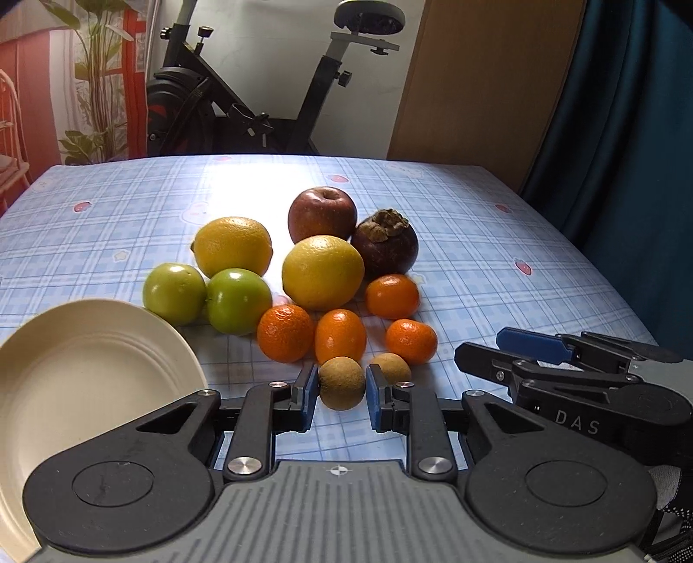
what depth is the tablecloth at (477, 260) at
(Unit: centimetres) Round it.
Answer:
34
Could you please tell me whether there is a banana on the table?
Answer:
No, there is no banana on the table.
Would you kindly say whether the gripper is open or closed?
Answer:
The gripper is partly closed, with its jaws around a small round brown fruit.
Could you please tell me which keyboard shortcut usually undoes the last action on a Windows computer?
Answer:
Ctrl + Z
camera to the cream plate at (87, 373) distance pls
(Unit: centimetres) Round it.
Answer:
17
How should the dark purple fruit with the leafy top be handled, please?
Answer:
Please grip it gently around its round sides, taking care not to crush it or pull on its leafy top.
